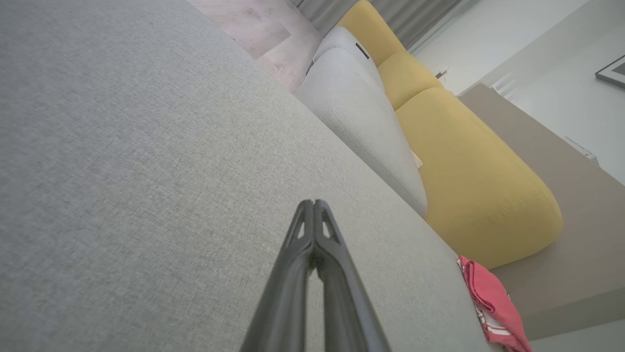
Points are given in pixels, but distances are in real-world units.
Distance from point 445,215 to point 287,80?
116.5 centimetres

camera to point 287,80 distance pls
147.1 centimetres

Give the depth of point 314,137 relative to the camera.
37.0 centimetres

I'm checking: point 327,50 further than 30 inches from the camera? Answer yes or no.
yes

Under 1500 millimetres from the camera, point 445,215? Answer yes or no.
yes

